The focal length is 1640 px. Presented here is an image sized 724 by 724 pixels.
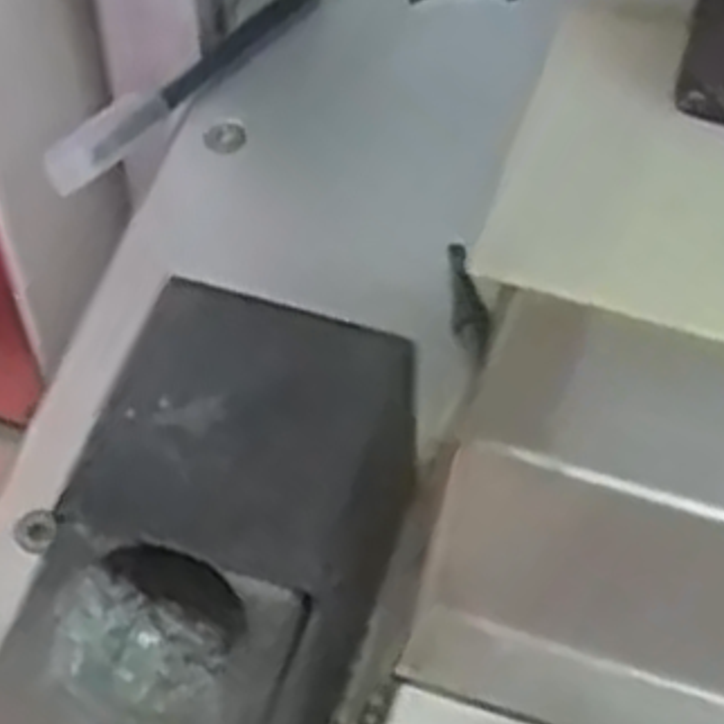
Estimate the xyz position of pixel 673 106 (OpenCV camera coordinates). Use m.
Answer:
(0.061, -0.050, 0.331)

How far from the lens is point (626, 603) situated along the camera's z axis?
41.5 centimetres

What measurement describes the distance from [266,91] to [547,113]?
140 mm

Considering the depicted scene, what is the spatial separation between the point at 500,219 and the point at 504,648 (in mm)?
81

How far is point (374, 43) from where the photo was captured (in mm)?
461

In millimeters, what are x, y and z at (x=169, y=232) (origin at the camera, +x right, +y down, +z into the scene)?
(-51, -34, 435)

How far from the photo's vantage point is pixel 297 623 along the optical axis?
300mm

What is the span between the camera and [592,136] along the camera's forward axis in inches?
12.85

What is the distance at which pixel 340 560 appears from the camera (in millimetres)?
314

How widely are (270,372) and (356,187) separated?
13.4 cm

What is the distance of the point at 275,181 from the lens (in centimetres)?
44.8

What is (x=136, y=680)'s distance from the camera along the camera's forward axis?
0.348 m

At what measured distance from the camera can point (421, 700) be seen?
291 millimetres

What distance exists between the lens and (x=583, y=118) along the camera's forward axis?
32.8cm

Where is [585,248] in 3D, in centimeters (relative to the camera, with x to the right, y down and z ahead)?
(4.2, -2.1, 31.4)

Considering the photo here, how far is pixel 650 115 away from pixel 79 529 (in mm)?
138
